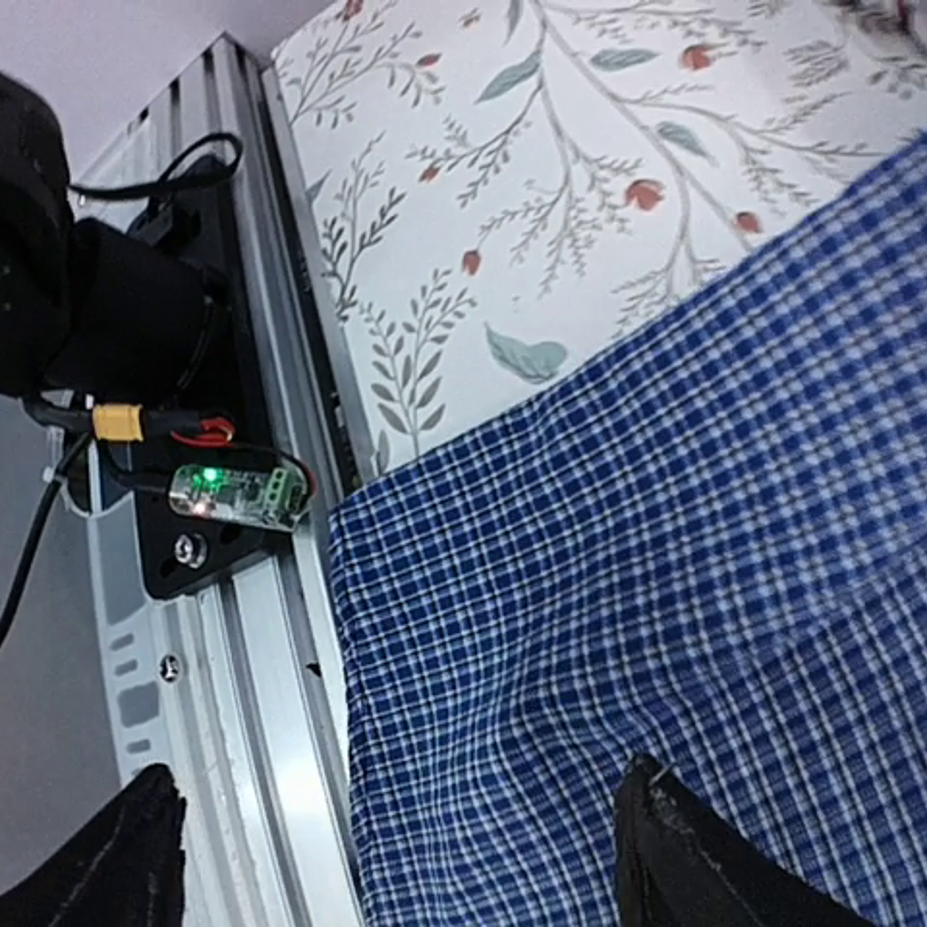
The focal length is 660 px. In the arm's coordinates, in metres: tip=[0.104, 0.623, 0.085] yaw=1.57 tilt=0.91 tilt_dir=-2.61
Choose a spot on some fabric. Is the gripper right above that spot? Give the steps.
Fabric: pixel (719, 559)
Going straight down, the gripper lands at: (543, 745)
Error right in the image ≈ 0.044 m
Error up in the image ≈ 0.039 m
Image right, in the arm's axes = (cos(yaw), sin(yaw)) = (cos(1.57), sin(1.57)) = (0.001, 1.000)
Image up, in the arm's axes = (-sin(yaw), cos(yaw)) = (-1.000, 0.001)
Move = error right × image right + error up × image up = 0.044 × (0.001, 1.000) + 0.039 × (-1.000, 0.001) = (-0.039, 0.044) m
Goal = tip + move = (0.104, 0.623) + (-0.039, 0.044) = (0.065, 0.667) m
Distance to move = √((-0.039)² + 0.044²) = 0.059 m
Lined up (within 0.02 m)? 0.059 ≥ 0.02, so no
